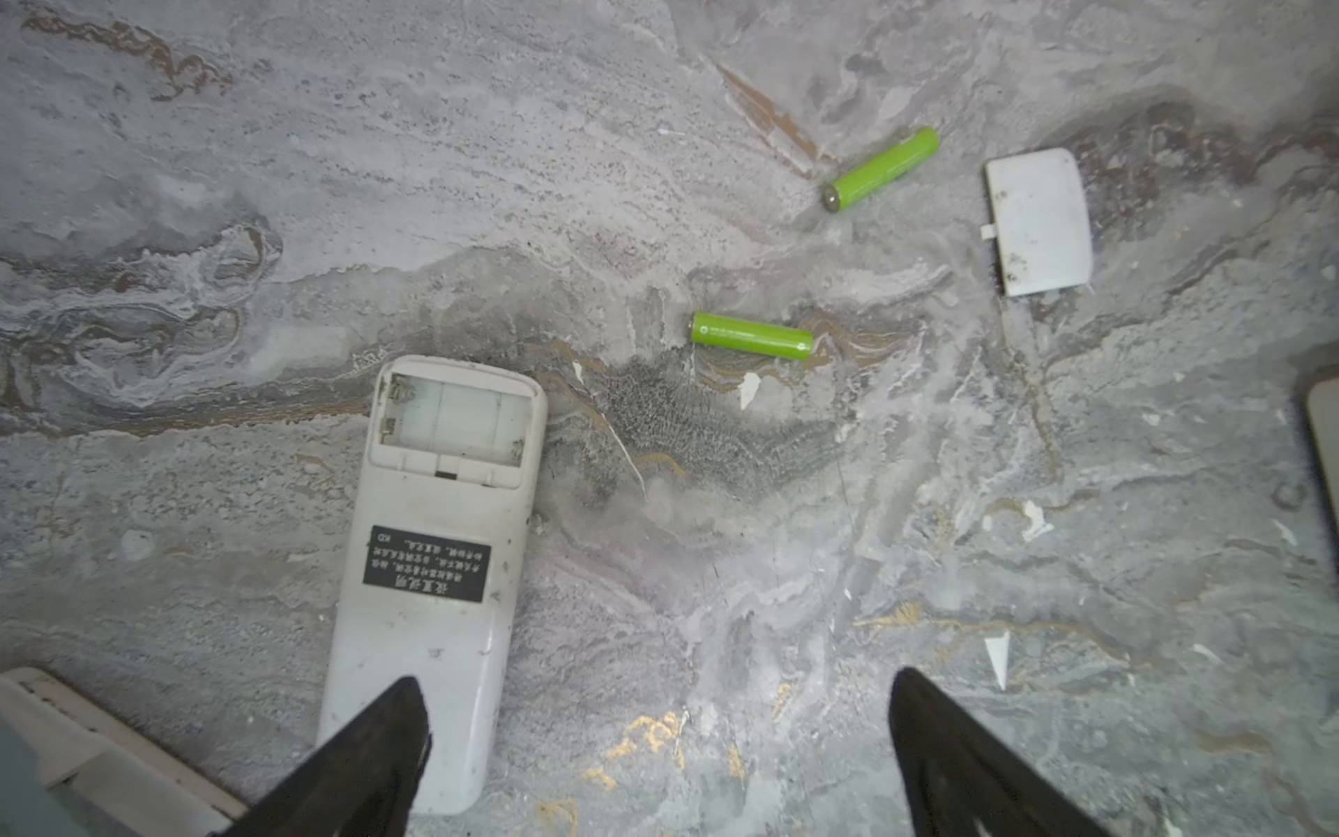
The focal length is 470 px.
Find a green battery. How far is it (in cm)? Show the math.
Position in the image: (867, 178)
Edge pixels: (823, 204), (937, 135)
Apparent span = √((937 − 823)² + (204 − 135)²) = 133 px
Physical span ≈ 4.6 cm
Depth = focal length × physical span / apparent span = 470 × 4.6 / 133 = 16.3 cm
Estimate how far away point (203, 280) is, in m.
0.163
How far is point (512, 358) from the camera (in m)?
0.168
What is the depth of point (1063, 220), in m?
0.173
